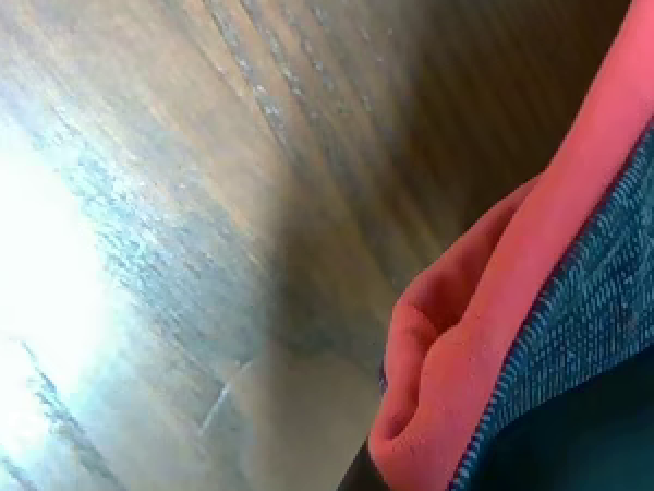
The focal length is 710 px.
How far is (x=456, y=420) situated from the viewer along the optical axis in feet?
0.277

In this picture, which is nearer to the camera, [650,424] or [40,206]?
[40,206]

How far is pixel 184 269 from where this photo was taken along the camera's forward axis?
173 mm

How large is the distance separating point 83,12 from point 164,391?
8.8 centimetres

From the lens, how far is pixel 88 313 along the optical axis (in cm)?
17.1

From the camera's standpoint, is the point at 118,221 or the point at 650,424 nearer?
the point at 118,221

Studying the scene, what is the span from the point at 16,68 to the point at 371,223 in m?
0.086

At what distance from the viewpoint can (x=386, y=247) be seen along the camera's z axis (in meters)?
0.180

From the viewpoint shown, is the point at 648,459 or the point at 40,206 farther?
the point at 648,459

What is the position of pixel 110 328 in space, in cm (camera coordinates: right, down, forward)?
(-4.9, 1.9, 17.2)

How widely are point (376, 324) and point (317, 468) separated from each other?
0.039m

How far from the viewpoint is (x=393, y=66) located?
6.84 inches

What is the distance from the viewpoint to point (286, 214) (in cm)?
17.5

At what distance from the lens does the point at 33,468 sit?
174 mm

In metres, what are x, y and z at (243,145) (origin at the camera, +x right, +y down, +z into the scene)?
(-0.019, -0.024, 0.171)

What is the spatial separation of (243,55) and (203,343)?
0.069m

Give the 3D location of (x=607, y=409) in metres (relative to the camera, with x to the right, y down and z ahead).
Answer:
(0.078, 0.046, 0.190)

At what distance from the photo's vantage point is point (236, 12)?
16.6cm

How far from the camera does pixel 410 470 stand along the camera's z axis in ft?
0.256

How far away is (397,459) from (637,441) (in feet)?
0.453

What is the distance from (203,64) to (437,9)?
0.058m
